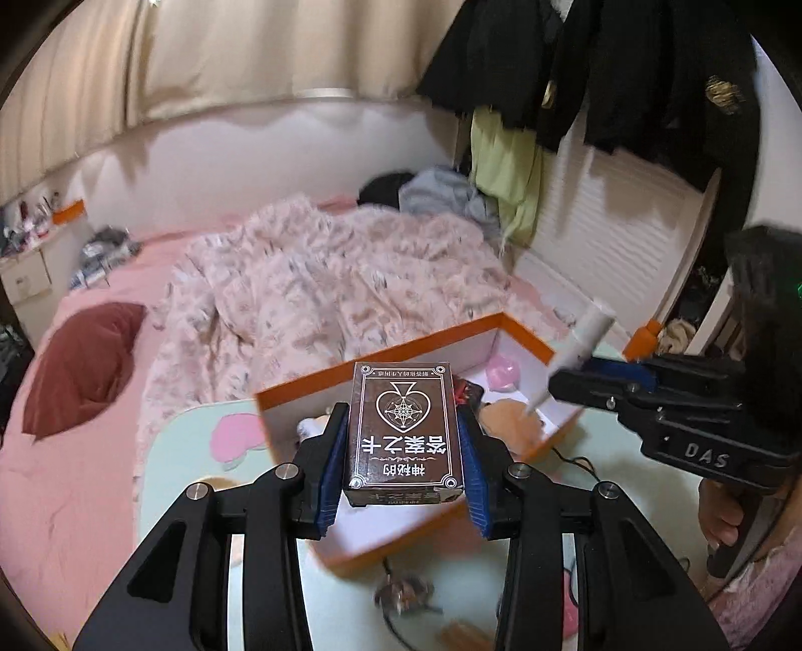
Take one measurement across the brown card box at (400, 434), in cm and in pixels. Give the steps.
Actual span ≈ 3.9 cm
Edge pixels: (349, 434), (458, 434)
Span in the image = 458 − 349 = 109 px
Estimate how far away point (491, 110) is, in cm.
79.3
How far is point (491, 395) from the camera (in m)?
0.295
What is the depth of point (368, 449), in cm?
10.0
